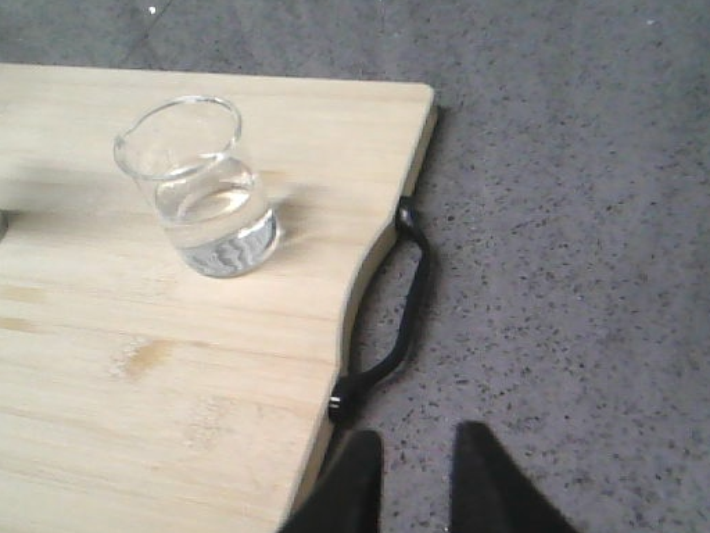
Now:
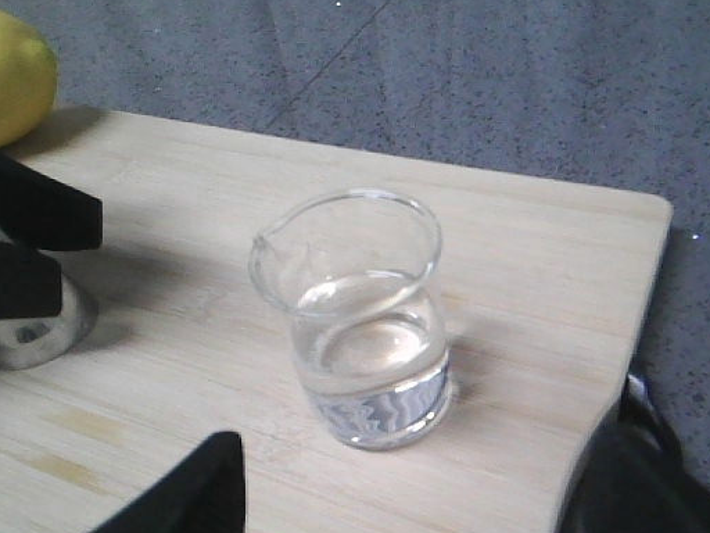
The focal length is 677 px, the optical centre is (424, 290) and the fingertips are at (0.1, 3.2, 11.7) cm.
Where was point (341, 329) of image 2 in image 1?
[194, 199]
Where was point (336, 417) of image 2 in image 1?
[198, 258]
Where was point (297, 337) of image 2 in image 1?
[163, 207]
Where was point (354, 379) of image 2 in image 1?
[204, 227]
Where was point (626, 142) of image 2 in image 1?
[413, 45]
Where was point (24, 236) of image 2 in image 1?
out of view
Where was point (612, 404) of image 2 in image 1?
[386, 226]
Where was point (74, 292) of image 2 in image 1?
out of view
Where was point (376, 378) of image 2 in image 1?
[219, 221]
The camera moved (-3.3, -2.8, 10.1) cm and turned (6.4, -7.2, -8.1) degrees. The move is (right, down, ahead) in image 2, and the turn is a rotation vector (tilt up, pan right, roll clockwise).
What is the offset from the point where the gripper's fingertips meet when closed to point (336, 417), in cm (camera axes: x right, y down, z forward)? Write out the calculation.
Same point in image 1: (198, 258)
Lens distortion: small
Without the rotation = (198, 258) rotated by (-6.4, 7.2, 8.1) degrees = (290, 309)
Disparity in y = 309 − 417 = -108 px
Pixels from centre = 309 − 290 = 19 px
Depth = (focal length × move down − pixels from centre × move ahead) / disparity = (677 × (-2.8) − 19 × 10.1) / (-108) = (-1895.6 − 191.9) / (-108) = -2087.5 / (-108) = 19.3 cm
Right of the camera = (x − centre x) × depth / focal length = (336 − 424) × 19.3 / 677 = -2.5 cm
Down from the camera = (y − centre y) × depth / focal length = (417 − 290) × 19.3 / 677 = 3.6 cm
Offset = (right, down, depth) − fingertips = (-2.5, 3.6, 19.3) − (0.1, 3.2, 11.7) = (-2.6, 0.4, 7.6) cm
Between the fingers? no
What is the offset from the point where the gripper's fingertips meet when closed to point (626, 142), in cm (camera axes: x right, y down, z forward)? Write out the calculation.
Same point in image 1: (413, 45)
Lens distortion: small
Without the rotation = (413, 45) rotated by (-6.4, 7.2, 8.1) degrees = (526, 132)
Disparity in x = 526 − 626 = -100 px
Pixels from centre = 526 − 424 = 102 px
Depth = (focal length × move right − pixels from centre × move ahead) / disparity = (677 × (-3.3) − 102 × 10.1) / (-100) = (-2234.1 − 1030.2) / (-100) = -3264.3 / (-100) = 32.6 cm
Right of the camera = (x − centre x) × depth / focal length = (626 − 424) × 32.6 / 677 = 9.7 cm
Down from the camera = (y − centre y) × depth / focal length = (142 − 290) × 32.6 / 677 = -7.1 cm
Offset = (right, down, depth) − fingertips = (9.7, -7.1, 32.6) − (0.1, 3.2, 11.7) = (9.6, -10.3, 20.9) cm
Between the fingers? no
